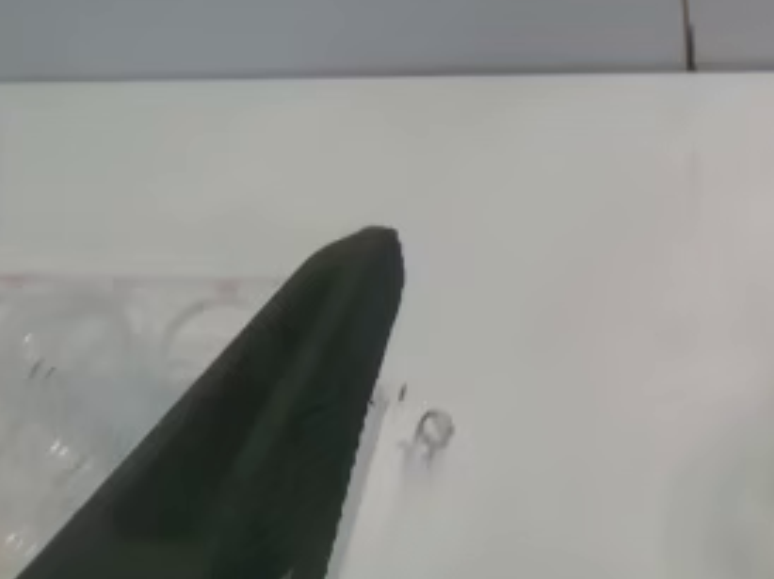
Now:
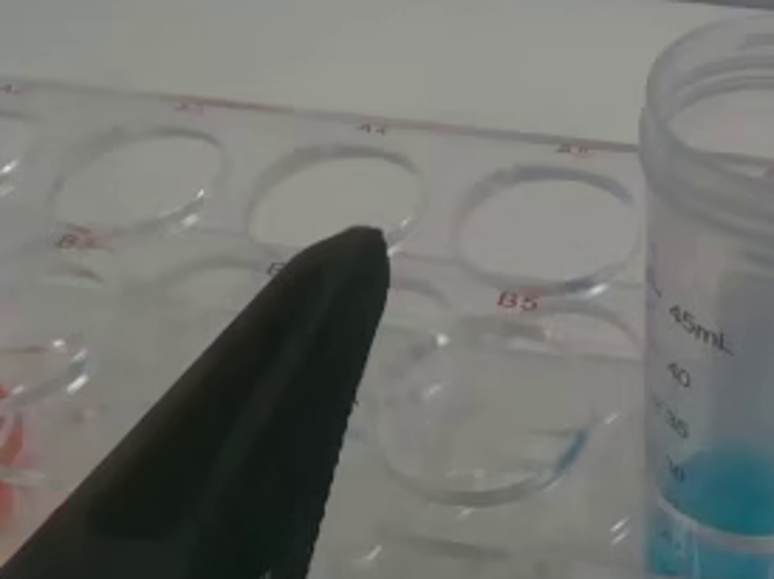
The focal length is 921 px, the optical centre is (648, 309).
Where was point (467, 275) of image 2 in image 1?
[154, 327]
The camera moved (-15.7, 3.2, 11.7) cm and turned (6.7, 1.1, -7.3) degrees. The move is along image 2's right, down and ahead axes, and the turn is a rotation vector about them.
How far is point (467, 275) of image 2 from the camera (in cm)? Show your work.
Same point in image 1: (154, 327)
Lens distortion: small
Corrected for the turn = (154, 327) rotated by (-6.7, -1.1, 7.3) degrees = (123, 371)
Shift in x = 123 − 467 = -344 px
Pixels from centre = 123 − 648 = -525 px
Depth = (focal length × move right − pixels from centre × move ahead) ÷ shift = (921 × (-15.7) − (-525) × 11.7) ÷ (-344) = (-14459.7 − (-6142.5)) ÷ (-344) = -8317.2 ÷ (-344) = 24.2 cm
